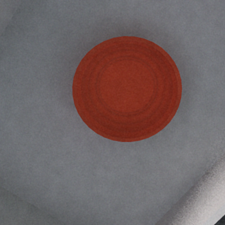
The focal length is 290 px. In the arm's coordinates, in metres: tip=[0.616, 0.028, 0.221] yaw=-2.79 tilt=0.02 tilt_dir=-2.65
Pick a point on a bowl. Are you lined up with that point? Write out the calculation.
Bowl: pixel (127, 89)
Where the gripper would land: (122, 86)
Offset right in the image ≈ 0.004 m
Offset up in the image ≈ -0.001 m
Image right, in the arm's axes = (cos(yaw), sin(yaw)) = (cos(-2.79), sin(-2.79)) = (-0.939, -0.344)
Image up, in the arm's axes = (-sin(yaw), cos(yaw)) = (0.344, -0.939)
Move = offset right × image right + offset up × image up = 0.004 × (-0.939, -0.344) + (-0.001) × (0.344, -0.939) = (-0.004, 0.000) m
New position = tip + move = (0.616, 0.028) + (-0.004, 0.000) = (0.612, 0.028) m
Length of the move = √((-0.004)² + 0.000²) = 0.004 m
Lined up (within 0.02 m)? 0.004 < 0.02, so yes
